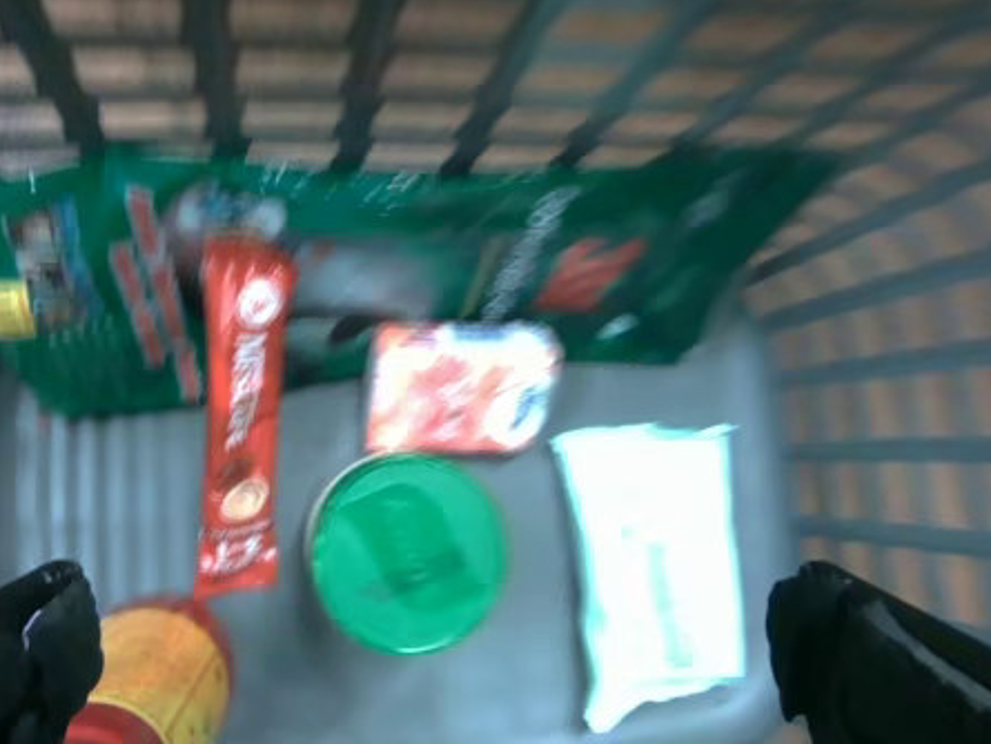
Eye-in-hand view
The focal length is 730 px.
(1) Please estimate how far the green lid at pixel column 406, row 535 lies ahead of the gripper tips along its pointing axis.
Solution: 4.6 inches.
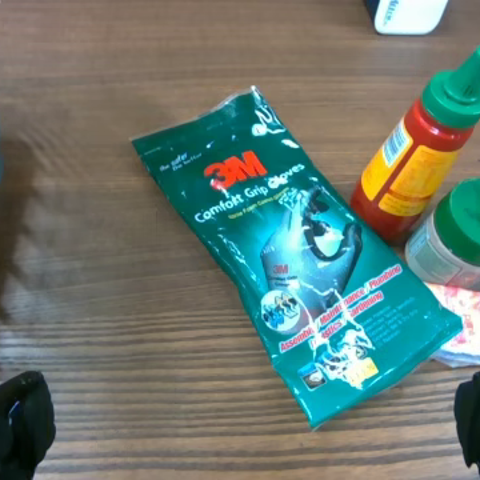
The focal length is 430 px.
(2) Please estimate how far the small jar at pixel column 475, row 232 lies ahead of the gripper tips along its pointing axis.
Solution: 8.2 inches.
